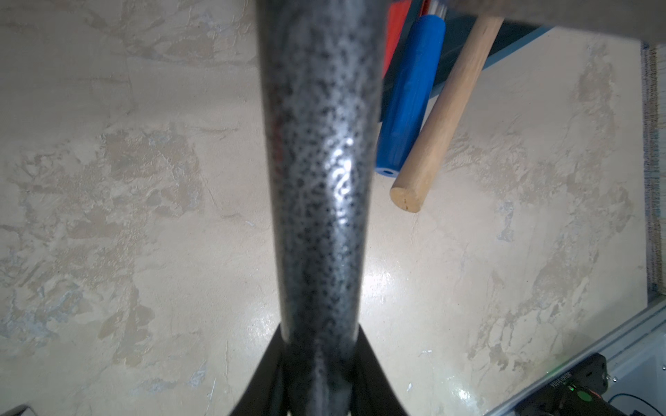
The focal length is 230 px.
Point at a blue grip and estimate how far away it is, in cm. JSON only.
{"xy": [403, 119], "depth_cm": 16.2}
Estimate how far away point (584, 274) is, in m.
0.378
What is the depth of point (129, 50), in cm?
20.2
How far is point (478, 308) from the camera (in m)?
0.327
